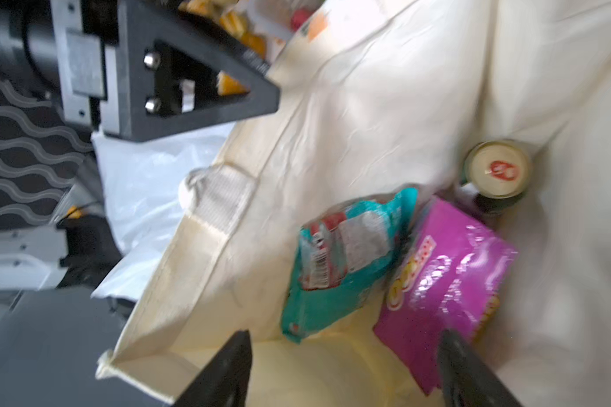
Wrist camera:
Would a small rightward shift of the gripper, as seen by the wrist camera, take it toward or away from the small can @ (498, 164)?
toward
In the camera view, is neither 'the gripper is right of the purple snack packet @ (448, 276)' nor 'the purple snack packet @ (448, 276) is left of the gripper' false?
no
